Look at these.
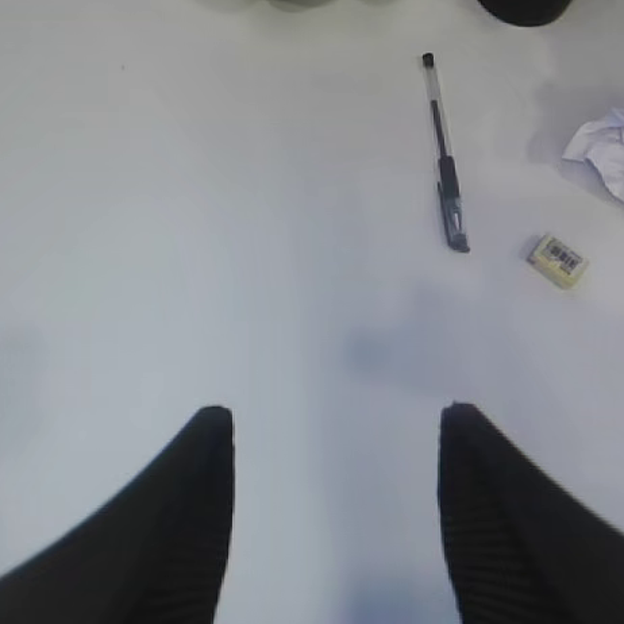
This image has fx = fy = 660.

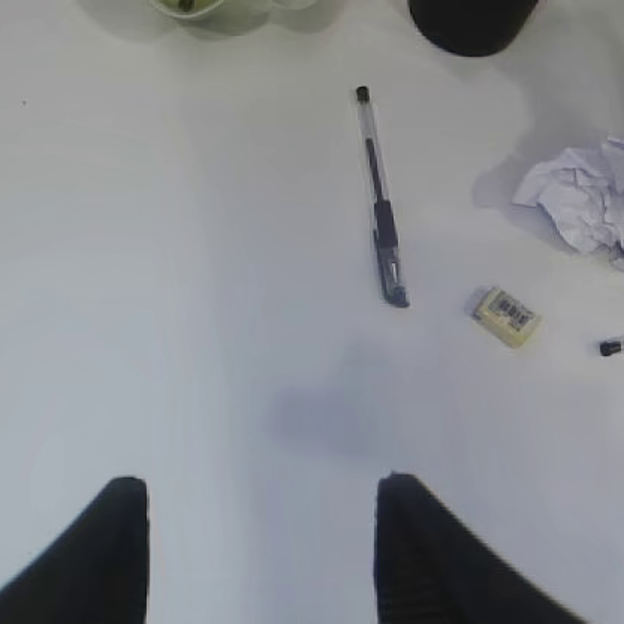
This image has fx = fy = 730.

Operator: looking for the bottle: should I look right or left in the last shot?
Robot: Right
